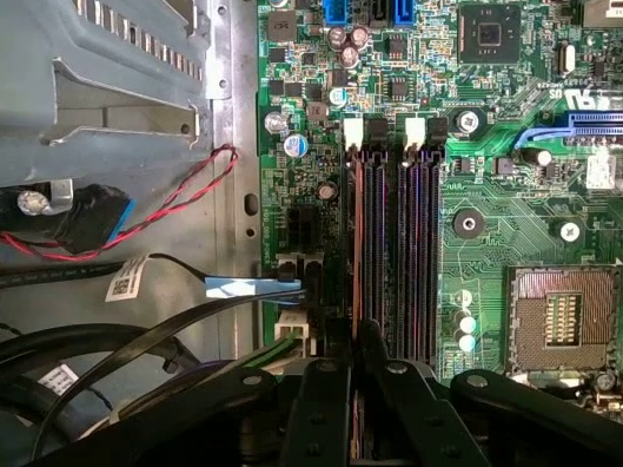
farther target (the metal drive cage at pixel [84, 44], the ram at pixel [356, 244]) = The ram
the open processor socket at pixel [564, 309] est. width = 41 millimeters
